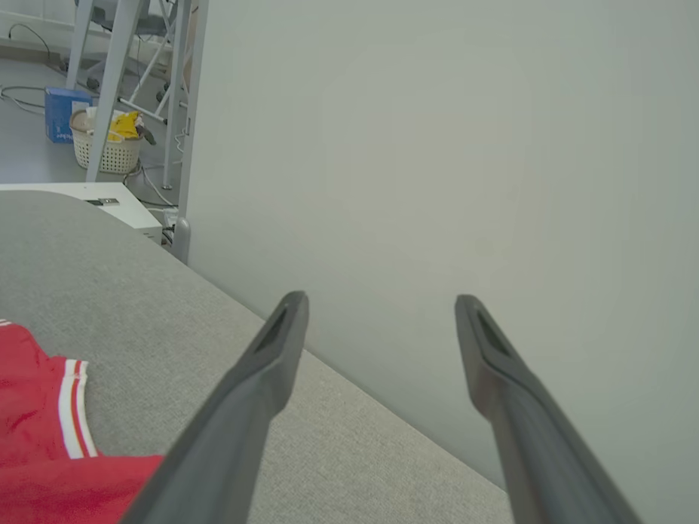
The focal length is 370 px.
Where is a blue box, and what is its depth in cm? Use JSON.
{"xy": [67, 102], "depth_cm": 142.2}
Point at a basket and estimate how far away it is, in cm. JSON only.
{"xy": [121, 152], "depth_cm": 134.4}
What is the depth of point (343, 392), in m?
0.40
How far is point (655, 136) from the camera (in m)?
0.35
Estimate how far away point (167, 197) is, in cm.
138.4
